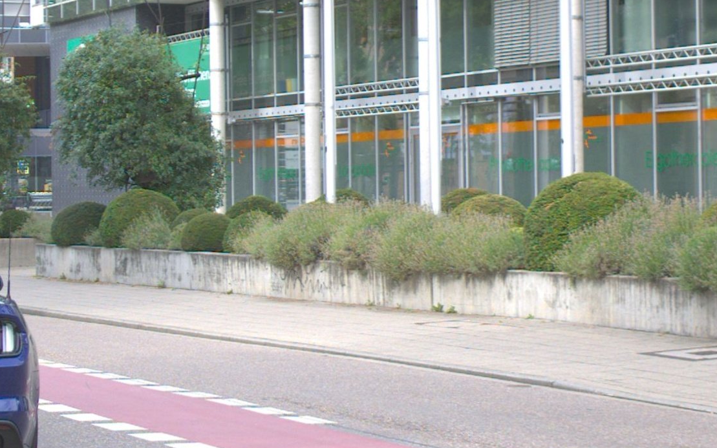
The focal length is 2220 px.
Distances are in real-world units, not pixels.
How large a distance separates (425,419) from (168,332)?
38.5 ft

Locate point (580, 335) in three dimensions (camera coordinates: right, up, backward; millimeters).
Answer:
(2290, -1143, -23057)

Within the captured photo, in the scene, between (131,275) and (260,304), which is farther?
(131,275)

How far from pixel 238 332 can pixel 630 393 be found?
931cm

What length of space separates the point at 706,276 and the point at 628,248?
6.27 feet

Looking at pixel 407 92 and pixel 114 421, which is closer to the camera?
pixel 114 421

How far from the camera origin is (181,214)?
37.3 metres

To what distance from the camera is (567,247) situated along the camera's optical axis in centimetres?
2433

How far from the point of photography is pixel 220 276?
3363 cm

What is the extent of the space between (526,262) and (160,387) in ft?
24.7

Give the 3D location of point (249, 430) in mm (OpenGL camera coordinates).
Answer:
(-730, -1383, -14926)

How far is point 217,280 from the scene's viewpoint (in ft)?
111

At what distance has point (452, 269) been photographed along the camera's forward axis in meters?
26.3

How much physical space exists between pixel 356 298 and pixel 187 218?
8.61m

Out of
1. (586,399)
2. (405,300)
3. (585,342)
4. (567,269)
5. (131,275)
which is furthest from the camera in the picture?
(131,275)

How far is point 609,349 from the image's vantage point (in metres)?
21.5

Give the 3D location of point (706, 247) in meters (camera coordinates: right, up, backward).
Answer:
(3.35, -0.22, -21.53)

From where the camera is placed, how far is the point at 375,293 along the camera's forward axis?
2873cm

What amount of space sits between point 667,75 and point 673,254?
17.8m

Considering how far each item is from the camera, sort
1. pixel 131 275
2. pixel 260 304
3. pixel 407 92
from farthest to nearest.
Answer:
pixel 407 92
pixel 131 275
pixel 260 304

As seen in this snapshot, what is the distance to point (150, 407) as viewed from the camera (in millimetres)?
16476

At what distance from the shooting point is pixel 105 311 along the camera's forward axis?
104ft

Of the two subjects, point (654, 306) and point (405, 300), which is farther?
point (405, 300)
